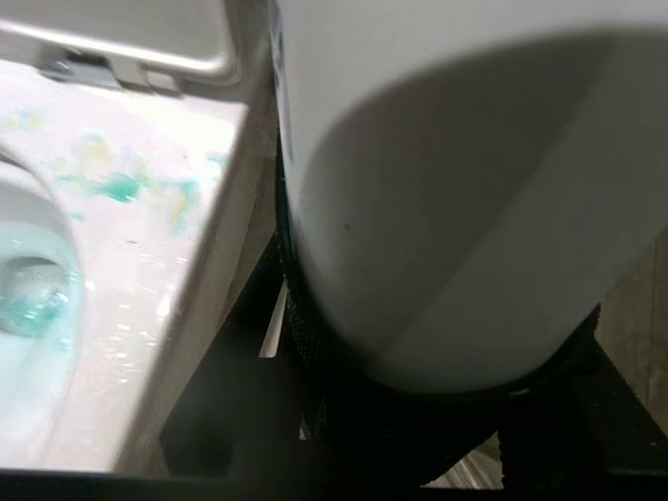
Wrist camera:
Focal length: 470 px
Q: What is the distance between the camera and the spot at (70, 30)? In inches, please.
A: I'd say 13.0 in.
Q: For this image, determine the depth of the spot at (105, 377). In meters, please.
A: I'd say 0.315 m.
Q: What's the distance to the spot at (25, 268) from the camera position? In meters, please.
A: Somewhere near 0.520 m.
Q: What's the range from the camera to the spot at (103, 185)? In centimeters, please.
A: Its depth is about 34.4 cm.
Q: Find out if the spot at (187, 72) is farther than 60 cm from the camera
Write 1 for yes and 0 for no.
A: 0
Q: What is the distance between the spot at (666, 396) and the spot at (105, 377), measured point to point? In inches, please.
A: 31.9 in or so.
